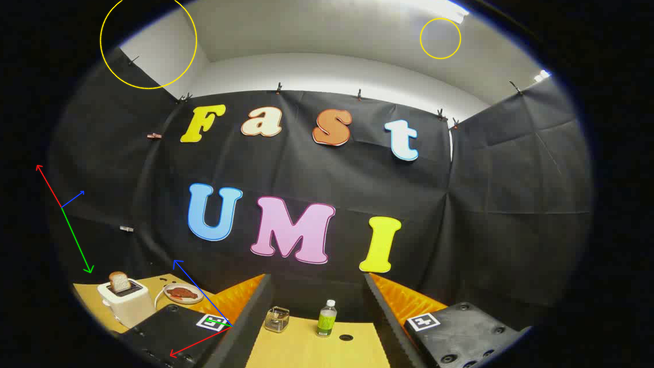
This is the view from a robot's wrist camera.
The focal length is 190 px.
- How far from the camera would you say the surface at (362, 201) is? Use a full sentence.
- The image puts the surface at (362, 201) at a depth of 34.1 in.
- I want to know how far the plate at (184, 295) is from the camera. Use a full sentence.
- The plate at (184, 295) sits 20.7 in from the camera.
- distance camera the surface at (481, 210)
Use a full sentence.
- From the lens, the surface at (481, 210) is about 27.7 in away.
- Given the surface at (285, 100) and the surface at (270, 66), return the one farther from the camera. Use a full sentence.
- For the surface at (285, 100) versus the surface at (270, 66), the deeper object is the surface at (270, 66).
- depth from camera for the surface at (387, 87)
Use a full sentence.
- The camera is separated from the surface at (387, 87) by 45.0 in.
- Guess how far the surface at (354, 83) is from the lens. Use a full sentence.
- The image puts the surface at (354, 83) at a depth of 44.6 in.
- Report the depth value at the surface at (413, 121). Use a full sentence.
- Looking through the camera, the surface at (413, 121) is about 39.6 in away.
